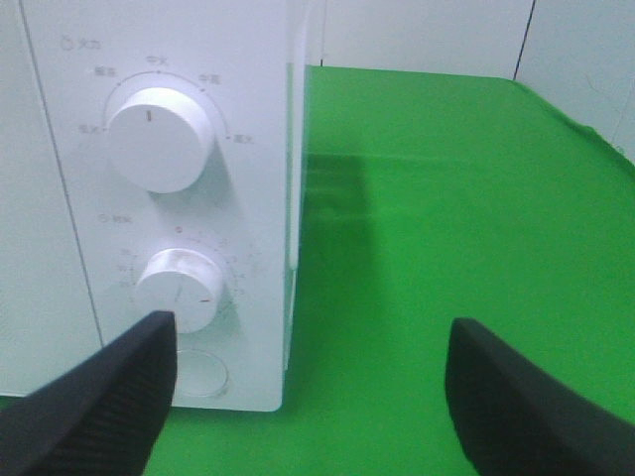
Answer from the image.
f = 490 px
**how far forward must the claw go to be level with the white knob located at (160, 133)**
8.2 cm in the pointing direction.

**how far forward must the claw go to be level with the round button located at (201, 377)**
11.7 cm in the pointing direction.

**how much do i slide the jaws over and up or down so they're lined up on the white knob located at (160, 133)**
Move 5.6 cm to the left and 3.7 cm up to align with the white knob located at (160, 133).

